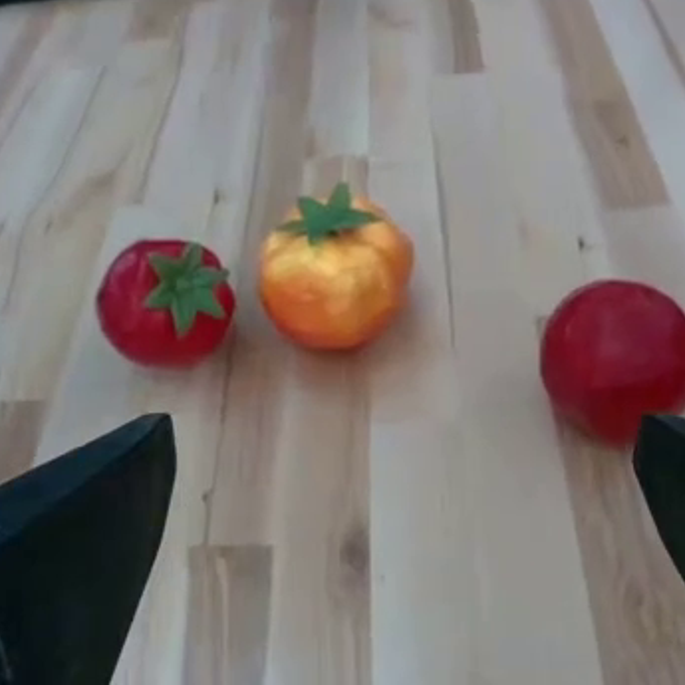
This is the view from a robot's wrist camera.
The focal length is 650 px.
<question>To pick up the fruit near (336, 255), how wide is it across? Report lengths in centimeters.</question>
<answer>7.0</answer>
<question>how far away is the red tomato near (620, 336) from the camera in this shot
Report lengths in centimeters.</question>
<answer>25.8</answer>
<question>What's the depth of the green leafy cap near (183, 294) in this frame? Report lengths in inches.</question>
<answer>12.1</answer>
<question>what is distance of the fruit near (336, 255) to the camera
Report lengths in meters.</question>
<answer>0.298</answer>
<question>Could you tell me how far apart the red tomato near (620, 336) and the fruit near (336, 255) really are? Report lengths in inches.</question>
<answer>5.0</answer>
